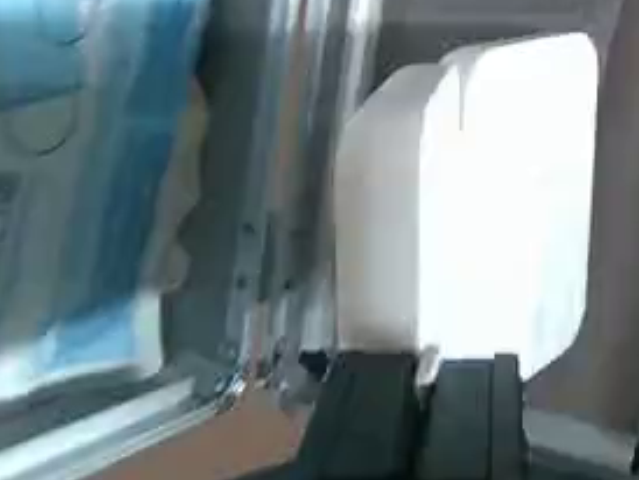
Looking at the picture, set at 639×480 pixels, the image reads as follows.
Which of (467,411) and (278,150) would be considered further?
(278,150)

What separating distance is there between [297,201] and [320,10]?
0.247 ft

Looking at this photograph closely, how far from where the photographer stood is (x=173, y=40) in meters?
0.324

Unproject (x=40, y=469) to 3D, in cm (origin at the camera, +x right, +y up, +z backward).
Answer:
(-8.3, -6.8, -30.4)

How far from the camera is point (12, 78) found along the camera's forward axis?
282mm

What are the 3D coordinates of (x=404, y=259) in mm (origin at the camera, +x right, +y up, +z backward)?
(15, -3, -160)

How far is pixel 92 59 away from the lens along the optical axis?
0.301m

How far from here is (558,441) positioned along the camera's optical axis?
0.344 metres

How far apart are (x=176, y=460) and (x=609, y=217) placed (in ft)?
1.064

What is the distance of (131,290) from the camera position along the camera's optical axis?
36.2cm

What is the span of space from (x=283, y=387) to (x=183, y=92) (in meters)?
0.125

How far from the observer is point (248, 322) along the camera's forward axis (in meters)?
0.369

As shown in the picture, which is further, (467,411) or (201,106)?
(201,106)

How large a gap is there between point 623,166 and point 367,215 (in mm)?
185

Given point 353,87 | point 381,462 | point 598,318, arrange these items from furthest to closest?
point 353,87 > point 598,318 > point 381,462

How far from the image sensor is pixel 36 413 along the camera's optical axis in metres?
0.323

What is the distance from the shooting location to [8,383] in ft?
1.066
